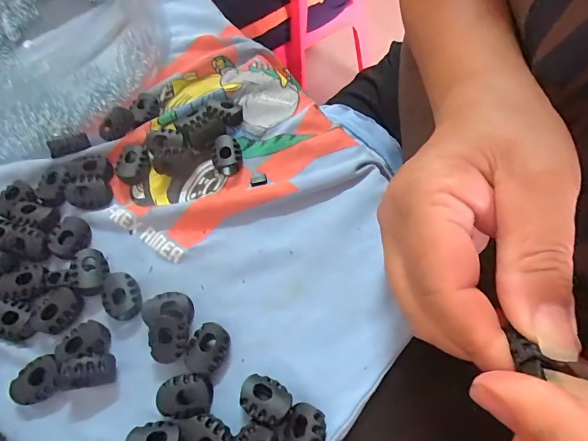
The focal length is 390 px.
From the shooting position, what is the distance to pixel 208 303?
0.19 meters

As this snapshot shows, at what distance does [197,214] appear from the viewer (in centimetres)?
20.5

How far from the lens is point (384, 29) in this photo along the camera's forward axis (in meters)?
1.02

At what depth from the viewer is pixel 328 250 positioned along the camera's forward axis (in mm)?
195

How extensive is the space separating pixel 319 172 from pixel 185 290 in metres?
0.09

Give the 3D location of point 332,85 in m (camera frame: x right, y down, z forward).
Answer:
(0.105, -0.365, 1.063)

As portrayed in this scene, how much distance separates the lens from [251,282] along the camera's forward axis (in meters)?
0.19

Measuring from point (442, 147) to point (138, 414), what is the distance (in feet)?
0.54

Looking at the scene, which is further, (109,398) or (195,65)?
(195,65)

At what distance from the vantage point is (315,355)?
17.4 cm

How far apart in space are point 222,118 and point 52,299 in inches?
5.09

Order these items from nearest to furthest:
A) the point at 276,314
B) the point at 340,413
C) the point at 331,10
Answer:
the point at 340,413 → the point at 276,314 → the point at 331,10

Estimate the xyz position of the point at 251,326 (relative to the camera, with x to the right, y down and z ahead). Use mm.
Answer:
(-20, 49, 183)

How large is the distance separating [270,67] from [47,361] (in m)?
0.20

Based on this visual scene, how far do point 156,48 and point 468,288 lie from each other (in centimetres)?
24.6

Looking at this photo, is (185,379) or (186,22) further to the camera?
(186,22)

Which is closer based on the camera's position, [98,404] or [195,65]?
[98,404]

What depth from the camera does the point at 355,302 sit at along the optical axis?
18.4 cm

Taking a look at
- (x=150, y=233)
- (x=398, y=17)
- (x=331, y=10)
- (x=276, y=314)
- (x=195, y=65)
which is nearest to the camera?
(x=276, y=314)

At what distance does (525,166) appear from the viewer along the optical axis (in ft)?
0.44

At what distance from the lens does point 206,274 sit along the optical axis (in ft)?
0.64

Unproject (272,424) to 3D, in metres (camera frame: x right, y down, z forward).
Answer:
(-0.009, 0.080, 0.154)

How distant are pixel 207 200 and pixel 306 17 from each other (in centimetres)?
77.5
